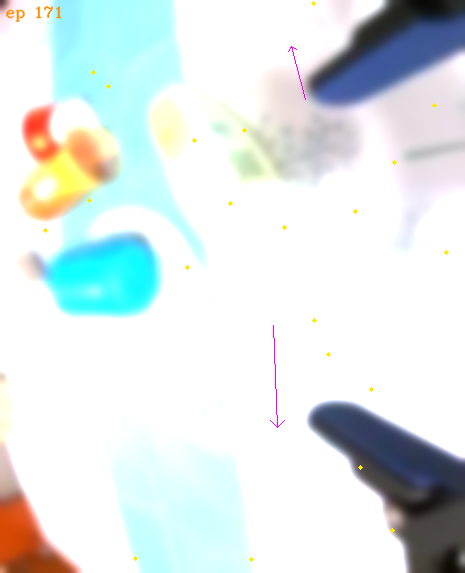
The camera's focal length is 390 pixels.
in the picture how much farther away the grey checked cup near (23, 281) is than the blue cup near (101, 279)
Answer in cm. 10.6 cm
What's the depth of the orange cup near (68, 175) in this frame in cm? 32.1 cm
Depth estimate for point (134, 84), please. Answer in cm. 33.7 cm
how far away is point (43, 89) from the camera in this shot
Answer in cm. 43.3 cm
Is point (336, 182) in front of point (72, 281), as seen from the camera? Yes
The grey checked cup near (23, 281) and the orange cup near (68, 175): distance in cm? 17.1 cm
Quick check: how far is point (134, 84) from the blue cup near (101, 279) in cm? 19.6 cm
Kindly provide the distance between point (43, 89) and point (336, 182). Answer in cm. 42.4 cm
